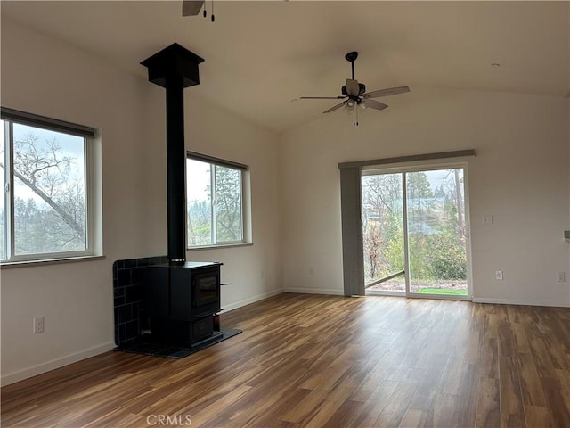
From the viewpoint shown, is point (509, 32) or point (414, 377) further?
point (509, 32)

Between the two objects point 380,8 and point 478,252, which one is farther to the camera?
point 478,252

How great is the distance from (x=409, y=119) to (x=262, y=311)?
11.5ft

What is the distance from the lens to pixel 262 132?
638 cm

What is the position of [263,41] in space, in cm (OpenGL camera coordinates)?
(-21, 168, -389)

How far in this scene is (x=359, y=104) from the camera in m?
4.53

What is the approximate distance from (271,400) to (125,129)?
9.43 feet

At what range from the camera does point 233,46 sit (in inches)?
154

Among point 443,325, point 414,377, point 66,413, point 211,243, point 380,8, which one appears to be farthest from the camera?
point 211,243

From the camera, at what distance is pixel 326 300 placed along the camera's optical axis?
596cm

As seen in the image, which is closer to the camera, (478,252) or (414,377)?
(414,377)

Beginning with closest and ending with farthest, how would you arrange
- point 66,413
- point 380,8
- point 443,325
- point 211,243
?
point 66,413, point 380,8, point 443,325, point 211,243

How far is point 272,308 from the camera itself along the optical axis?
537 centimetres

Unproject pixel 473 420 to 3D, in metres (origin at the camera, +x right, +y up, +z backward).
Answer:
(1.04, -1.14, -2.19)

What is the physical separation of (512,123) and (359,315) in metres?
3.30

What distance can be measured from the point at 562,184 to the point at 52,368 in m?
5.96

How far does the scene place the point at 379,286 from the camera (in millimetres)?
6164

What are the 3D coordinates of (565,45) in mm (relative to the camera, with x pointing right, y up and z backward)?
(2584, 1544, -3656)

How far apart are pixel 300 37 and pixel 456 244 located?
361 centimetres

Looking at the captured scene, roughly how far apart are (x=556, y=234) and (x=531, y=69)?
2.17m

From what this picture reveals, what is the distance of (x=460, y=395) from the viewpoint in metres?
2.52

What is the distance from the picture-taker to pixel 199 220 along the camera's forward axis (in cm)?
501

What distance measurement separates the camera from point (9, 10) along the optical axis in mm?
2871
